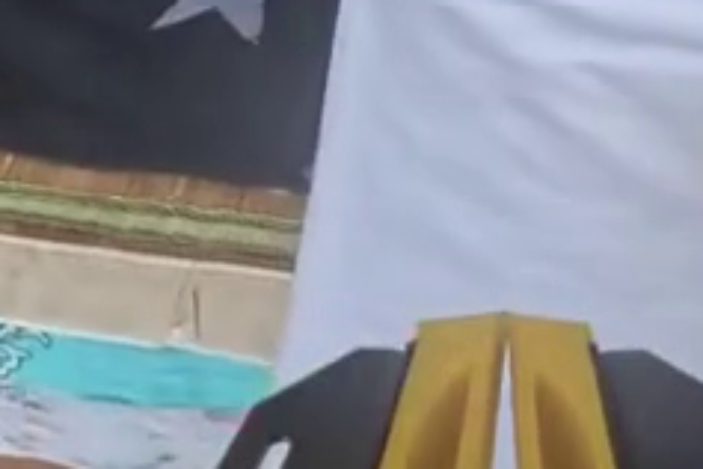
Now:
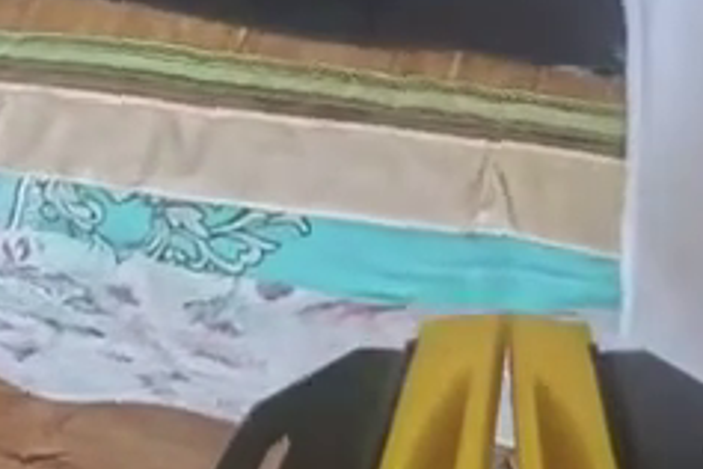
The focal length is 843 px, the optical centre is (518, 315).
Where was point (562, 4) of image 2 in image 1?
[274, 121]
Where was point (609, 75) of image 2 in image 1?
[300, 193]
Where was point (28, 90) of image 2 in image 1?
out of view
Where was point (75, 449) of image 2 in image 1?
out of view
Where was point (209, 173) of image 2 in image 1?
out of view
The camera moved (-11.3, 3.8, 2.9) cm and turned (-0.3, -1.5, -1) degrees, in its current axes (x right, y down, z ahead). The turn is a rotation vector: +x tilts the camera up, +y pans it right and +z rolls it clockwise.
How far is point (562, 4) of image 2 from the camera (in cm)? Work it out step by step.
Match in image 1: (274, 121)
Lens distortion: too large to triangulate
Estimated depth ≈ 32.6 cm
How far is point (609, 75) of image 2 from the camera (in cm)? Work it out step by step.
Match in image 1: (300, 193)
Lens distortion: small
Without the rotation = (300, 193) rotated by (0.3, 1.5, 1) degrees = (325, 186)
Parallax in x = 325 − 609 = -284 px
Pixels from centre = 325 − 518 = -193 px
Depth = (focal length × move right − pixels from centre × move ahead) / parallax = (843 × (-11.3) − (-193) × 2.9) / (-284) = (-9525.9 − (-559.7)) / (-284) = -8966.2 / (-284) = 31.6 cm
